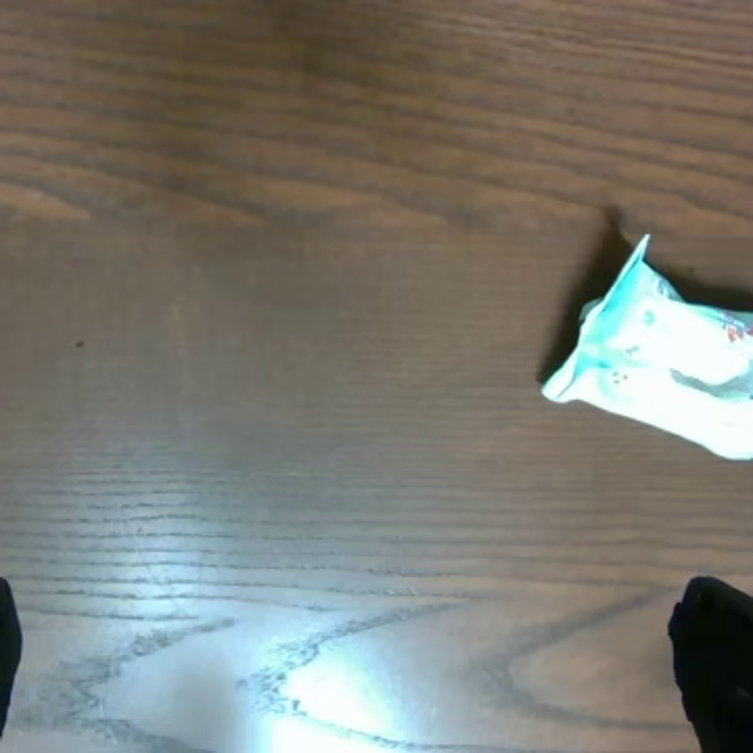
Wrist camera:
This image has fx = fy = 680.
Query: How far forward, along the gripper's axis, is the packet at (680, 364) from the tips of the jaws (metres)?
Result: 0.208
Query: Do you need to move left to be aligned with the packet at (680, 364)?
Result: no
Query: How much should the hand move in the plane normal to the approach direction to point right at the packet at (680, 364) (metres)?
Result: right: 0.155, then down: 0.057
